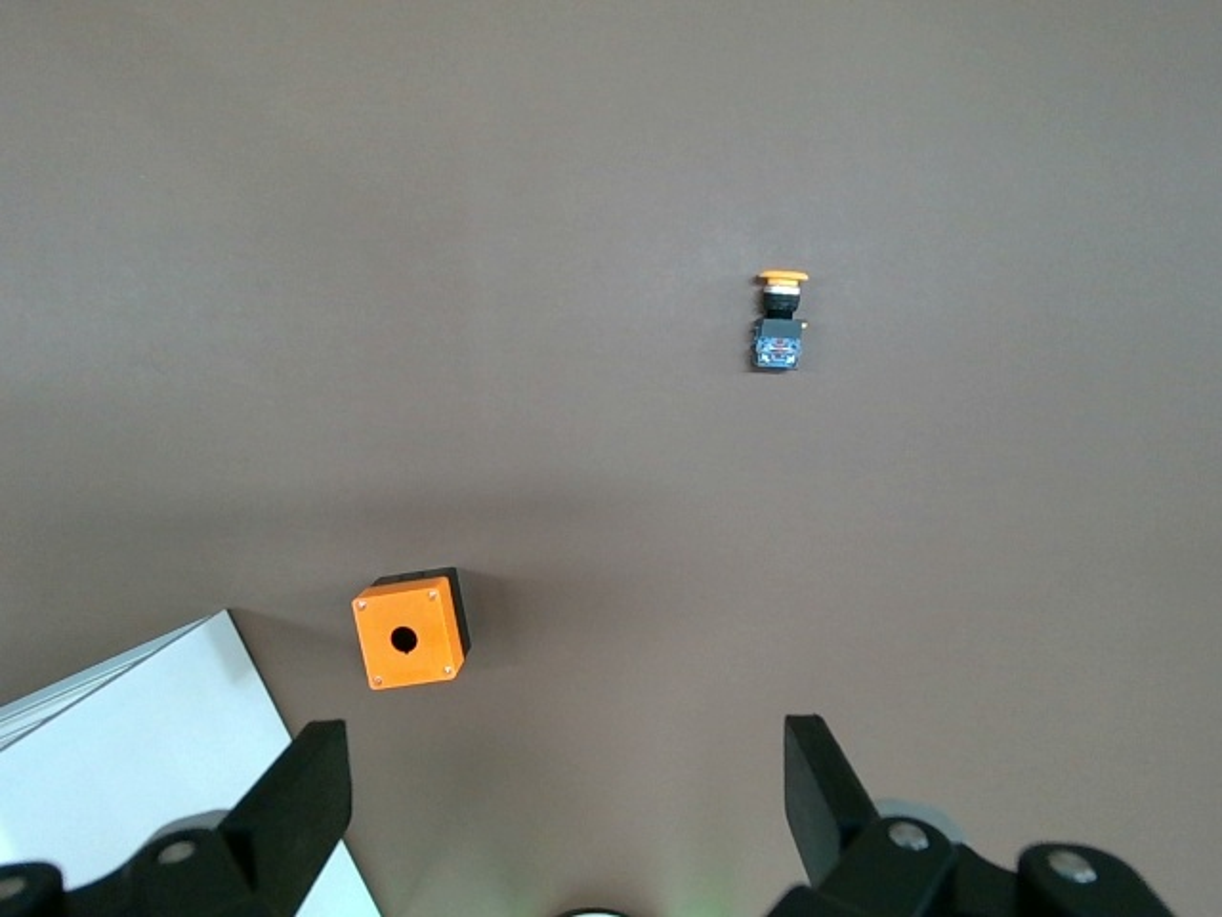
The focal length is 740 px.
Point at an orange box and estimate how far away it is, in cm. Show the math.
Position in the image: (409, 616)
Edges: (402, 576), (422, 683)
Span in the image = √((422 − 402)² + (683 − 576)²) = 109 px
Physical span ≈ 8.8 cm
Distance = focal length × physical span ÷ span in the image = 740 × 8.8 ÷ 109 = 59.7 cm
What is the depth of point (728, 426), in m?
0.624
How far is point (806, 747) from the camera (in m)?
0.134
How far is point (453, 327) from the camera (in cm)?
61.8
